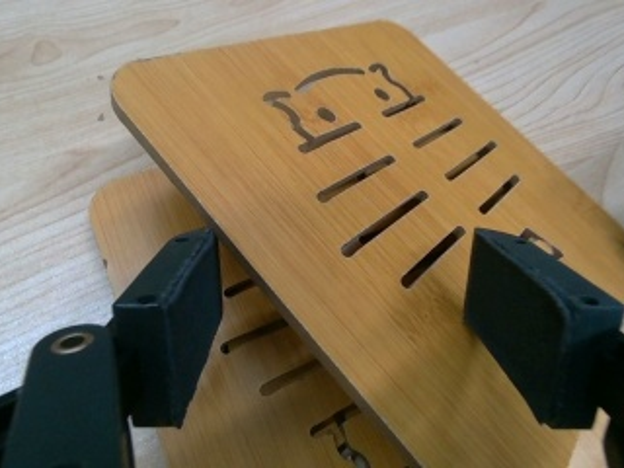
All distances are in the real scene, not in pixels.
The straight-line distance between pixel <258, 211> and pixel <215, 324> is 1.1 in.
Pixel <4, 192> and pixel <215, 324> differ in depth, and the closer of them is pixel <215, 324>.
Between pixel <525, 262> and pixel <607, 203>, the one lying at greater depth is pixel <607, 203>.
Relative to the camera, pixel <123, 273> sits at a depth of 4.8 in.
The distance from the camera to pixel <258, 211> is 3.7 in.
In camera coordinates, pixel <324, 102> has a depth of 5.1 in.
